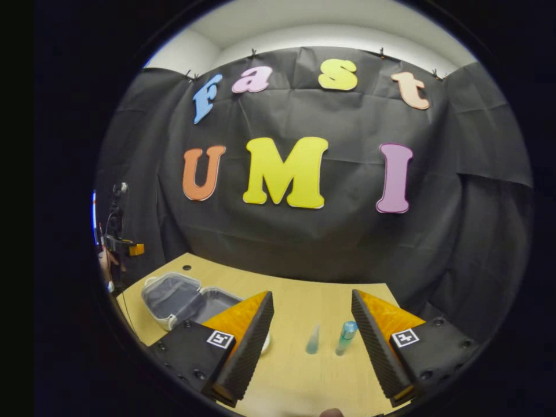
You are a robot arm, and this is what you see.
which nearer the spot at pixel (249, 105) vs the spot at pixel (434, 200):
spot at pixel (434, 200)
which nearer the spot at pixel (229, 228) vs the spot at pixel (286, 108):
spot at pixel (286, 108)
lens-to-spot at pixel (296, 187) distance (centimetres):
79
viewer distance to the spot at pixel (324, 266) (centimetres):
80
